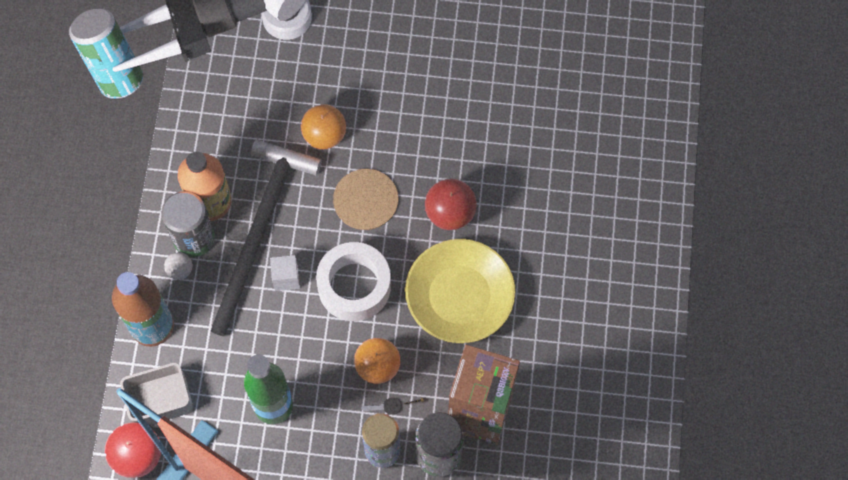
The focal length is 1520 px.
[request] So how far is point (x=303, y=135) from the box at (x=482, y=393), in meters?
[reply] 0.57 meters
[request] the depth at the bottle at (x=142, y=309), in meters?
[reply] 2.19 meters
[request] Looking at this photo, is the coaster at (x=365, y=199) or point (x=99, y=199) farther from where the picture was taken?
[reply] point (x=99, y=199)
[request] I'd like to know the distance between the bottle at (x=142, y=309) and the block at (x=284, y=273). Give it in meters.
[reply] 0.24 meters
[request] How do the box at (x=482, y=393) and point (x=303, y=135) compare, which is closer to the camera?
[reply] the box at (x=482, y=393)
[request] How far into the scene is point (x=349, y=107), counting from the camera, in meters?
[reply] 2.48 meters
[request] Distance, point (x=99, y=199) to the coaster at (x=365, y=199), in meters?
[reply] 1.01 meters
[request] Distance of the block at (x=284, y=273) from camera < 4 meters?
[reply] yes
